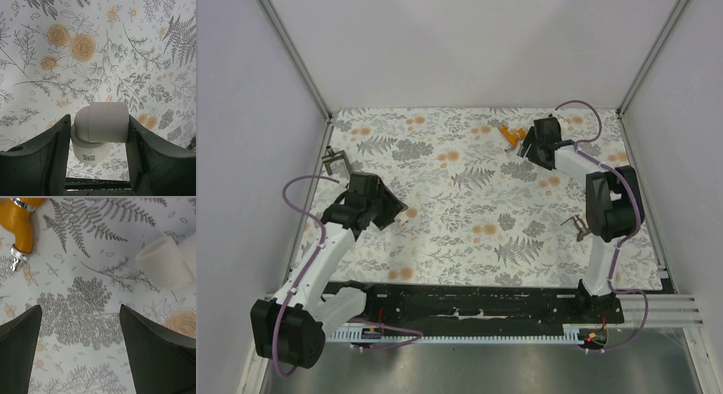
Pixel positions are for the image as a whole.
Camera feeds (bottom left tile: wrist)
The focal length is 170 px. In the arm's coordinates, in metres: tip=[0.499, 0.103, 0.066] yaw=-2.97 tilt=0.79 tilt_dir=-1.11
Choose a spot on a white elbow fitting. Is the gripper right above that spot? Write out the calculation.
White elbow fitting: pixel (179, 261)
Where the gripper would land: (92, 299)
Error right in the image ≈ 0.078 m
Error up in the image ≈ 0.041 m
Image right, in the arm's axes = (cos(yaw), sin(yaw)) = (cos(-2.97), sin(-2.97)) = (-0.985, -0.171)
Image up, in the arm's axes = (-sin(yaw), cos(yaw)) = (0.171, -0.985)
Move = error right · image right + error up · image up = 0.078 · (-0.985, -0.171) + 0.041 · (0.171, -0.985) = (-0.070, -0.054) m
Goal = tip + move = (0.499, 0.103) + (-0.070, -0.054) = (0.429, 0.049) m
Length of the move = √((-0.070)² + (-0.054)²) = 0.088 m
Lined up (within 0.02 m)? 0.088 ≥ 0.02, so no
